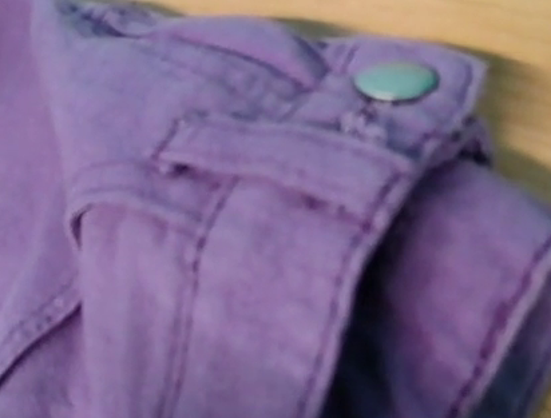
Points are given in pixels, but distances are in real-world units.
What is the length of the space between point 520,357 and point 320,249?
0.05 metres

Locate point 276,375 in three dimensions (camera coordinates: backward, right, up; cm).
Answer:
(-9.9, 0.0, -3.0)

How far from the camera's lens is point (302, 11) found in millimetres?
177

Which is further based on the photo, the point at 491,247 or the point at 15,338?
the point at 15,338

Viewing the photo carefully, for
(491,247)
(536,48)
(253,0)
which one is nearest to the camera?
(491,247)

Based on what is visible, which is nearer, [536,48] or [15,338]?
[536,48]

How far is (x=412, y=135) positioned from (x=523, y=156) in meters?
0.04

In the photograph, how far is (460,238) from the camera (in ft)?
0.31

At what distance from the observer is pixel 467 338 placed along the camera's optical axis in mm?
92

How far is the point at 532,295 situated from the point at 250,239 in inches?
2.08

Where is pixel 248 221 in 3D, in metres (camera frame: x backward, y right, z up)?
(-0.108, -0.005, -0.002)

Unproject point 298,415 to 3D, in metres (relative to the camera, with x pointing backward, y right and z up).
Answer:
(-0.096, 0.005, -0.037)

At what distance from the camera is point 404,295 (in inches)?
3.95

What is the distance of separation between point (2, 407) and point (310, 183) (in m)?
0.12

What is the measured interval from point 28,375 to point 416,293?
0.12m

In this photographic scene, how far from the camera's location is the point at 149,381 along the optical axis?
0.11 metres

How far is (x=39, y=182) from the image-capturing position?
0.20 m

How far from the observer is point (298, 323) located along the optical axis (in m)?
0.10

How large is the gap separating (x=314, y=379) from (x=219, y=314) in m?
0.02

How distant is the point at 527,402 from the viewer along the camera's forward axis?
9.8 centimetres

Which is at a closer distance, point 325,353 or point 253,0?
point 325,353

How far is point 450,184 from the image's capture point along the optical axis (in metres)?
0.10

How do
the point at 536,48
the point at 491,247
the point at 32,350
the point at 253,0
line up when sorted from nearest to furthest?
the point at 491,247, the point at 536,48, the point at 32,350, the point at 253,0
